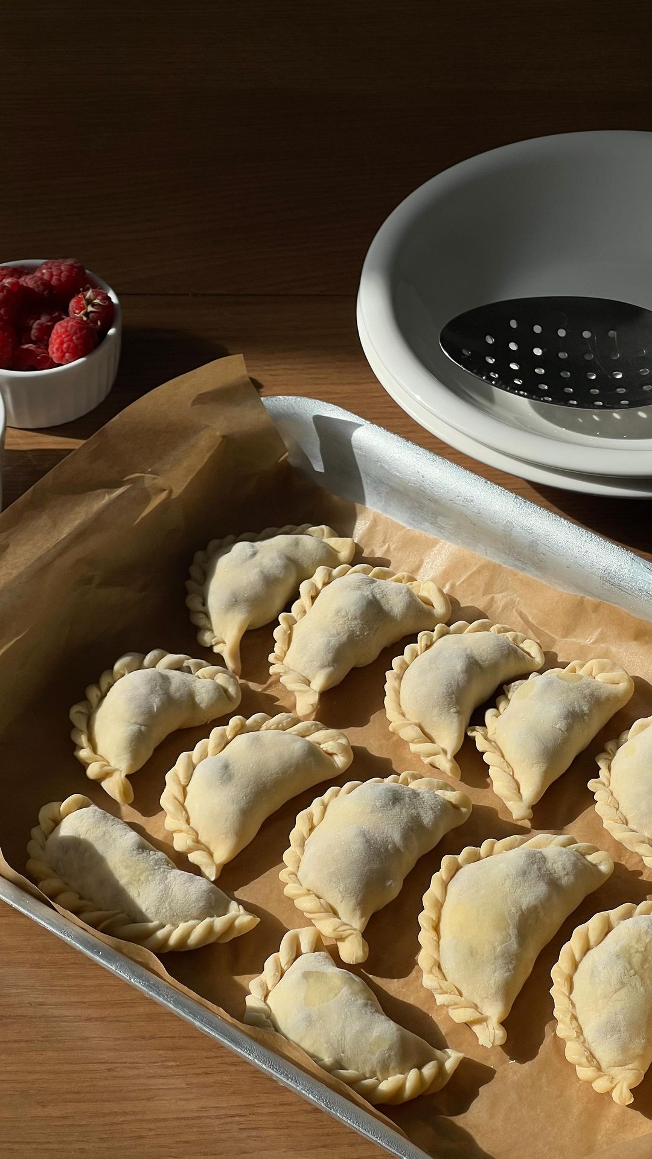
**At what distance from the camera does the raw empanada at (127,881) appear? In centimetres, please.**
Its depth is about 63.6 cm.

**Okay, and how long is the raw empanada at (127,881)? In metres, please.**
I'd guess 0.086 m.

